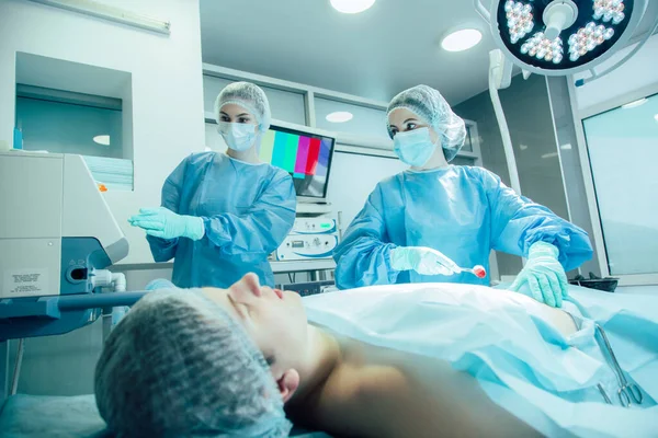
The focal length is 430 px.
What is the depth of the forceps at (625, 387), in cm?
88.1
